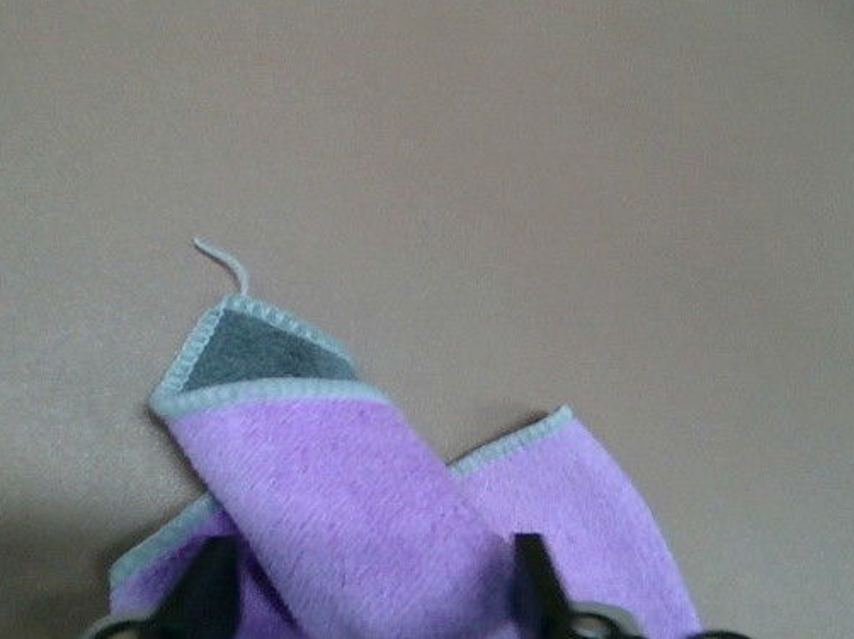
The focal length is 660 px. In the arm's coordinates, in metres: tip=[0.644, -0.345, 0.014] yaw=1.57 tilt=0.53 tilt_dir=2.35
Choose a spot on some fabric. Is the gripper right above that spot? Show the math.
Fabric: pixel (376, 563)
Spot straight below the gripper: (377, 558)
Offset right in the picture ≈ -0.007 m
Offset up in the picture ≈ 0.001 m
Picture right, in the arm's axes = (cos(yaw), sin(yaw)) = (cos(1.57), sin(1.57)) = (0.001, 1.000)
Picture up, in the arm's axes = (-sin(yaw), cos(yaw)) = (-1.000, 0.001)
Move = offset right · picture right + offset up · picture up = -0.007 · (0.001, 1.000) + 0.001 · (-1.000, 0.001) = (-0.001, -0.007) m
New position = tip + move = (0.644, -0.345) + (-0.001, -0.007) = (0.643, -0.352) m
Distance to move = √((-0.001)² + (-0.007)²) = 0.007 m
Lined up (within 0.02 m)? 0.007 < 0.02, so yes
